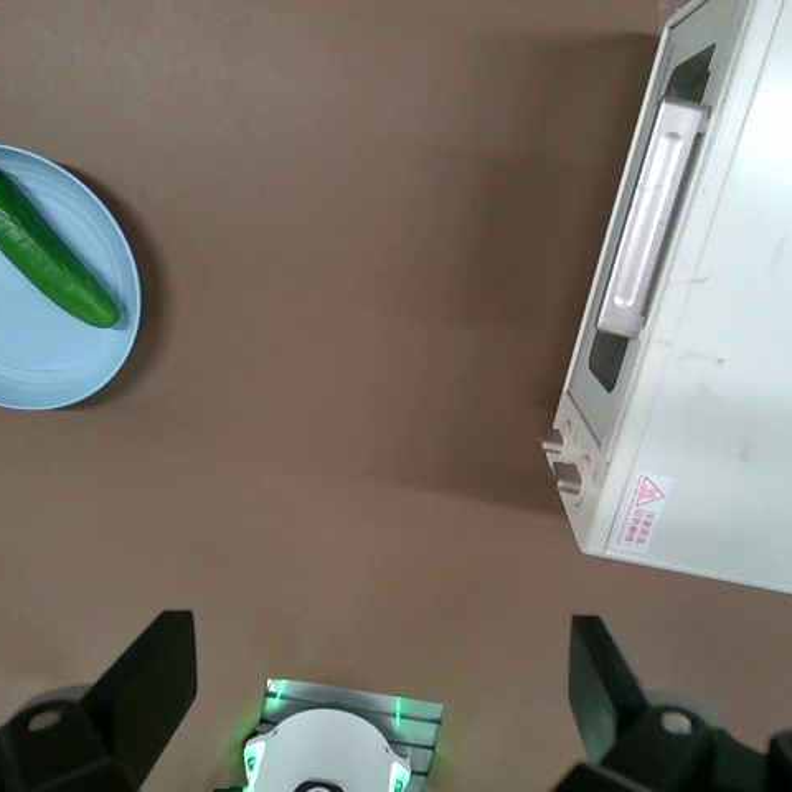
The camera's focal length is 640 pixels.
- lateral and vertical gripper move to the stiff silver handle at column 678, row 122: right: 5.7 inches and up: 7.0 inches
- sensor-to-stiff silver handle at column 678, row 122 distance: 13.8 inches
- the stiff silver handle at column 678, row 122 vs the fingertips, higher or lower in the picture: higher
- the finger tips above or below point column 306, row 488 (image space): below
